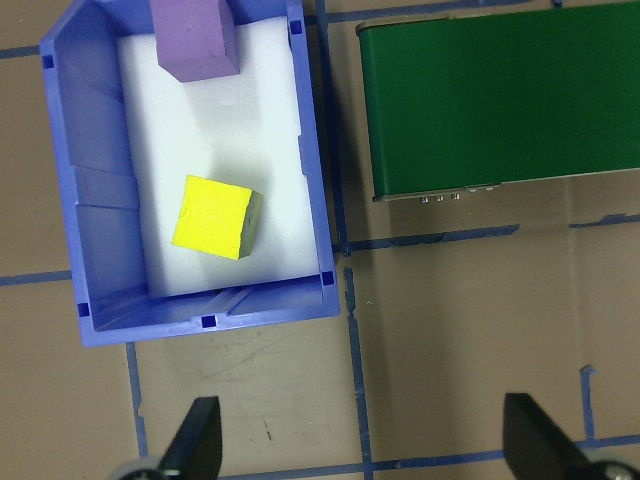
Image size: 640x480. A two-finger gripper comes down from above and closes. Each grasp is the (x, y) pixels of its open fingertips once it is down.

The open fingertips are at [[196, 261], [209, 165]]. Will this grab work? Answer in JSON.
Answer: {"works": true}

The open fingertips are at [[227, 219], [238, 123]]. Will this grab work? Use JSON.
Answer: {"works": false, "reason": "finger_hits_object"}

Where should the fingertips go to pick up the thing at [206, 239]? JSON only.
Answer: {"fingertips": [[210, 171], [233, 265]]}

